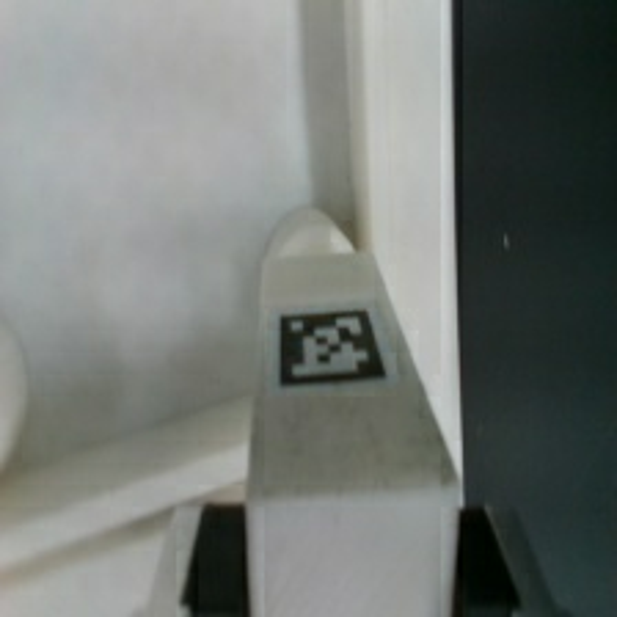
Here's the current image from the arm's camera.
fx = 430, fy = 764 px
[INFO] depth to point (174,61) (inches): 5.6
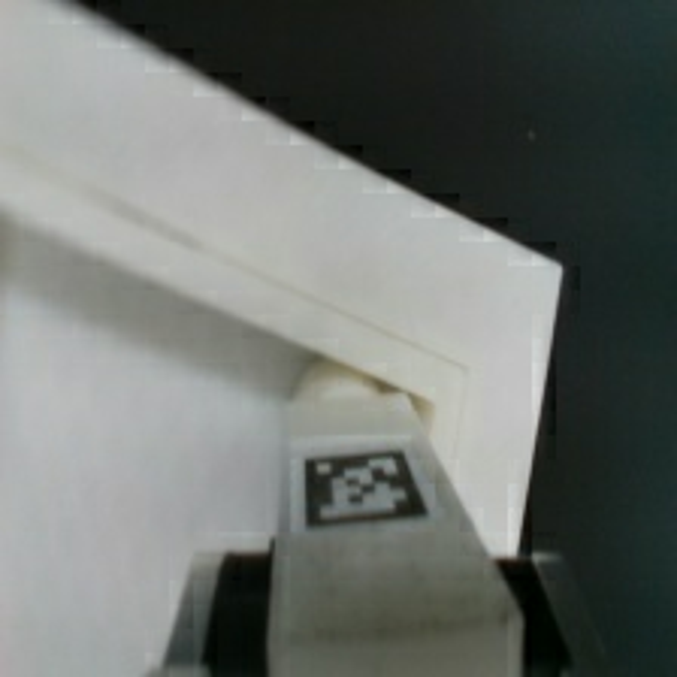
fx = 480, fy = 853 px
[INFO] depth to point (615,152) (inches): 5.9
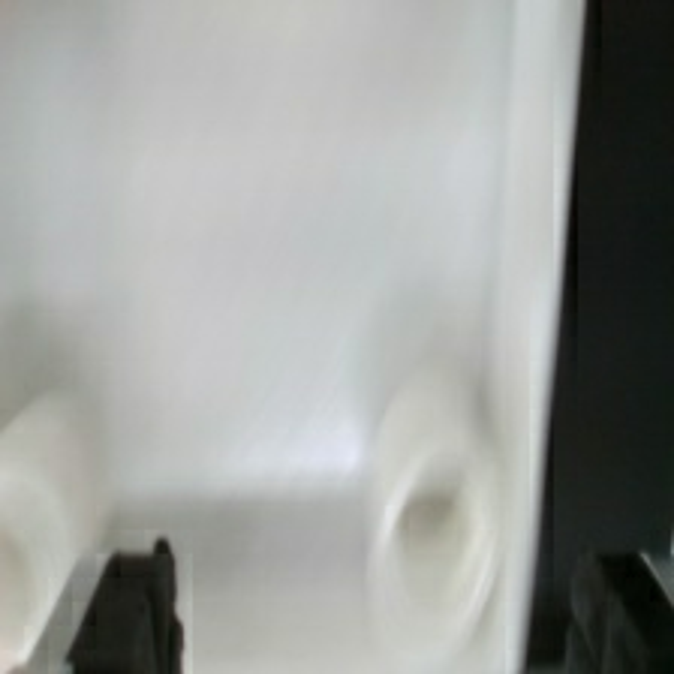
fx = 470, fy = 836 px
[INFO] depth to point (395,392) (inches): 6.3
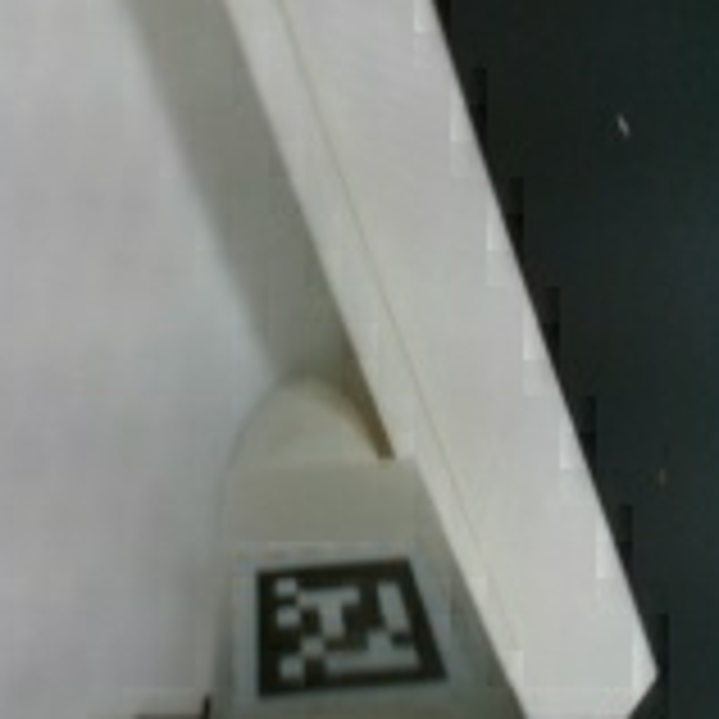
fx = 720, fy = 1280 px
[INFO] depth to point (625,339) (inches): 6.3
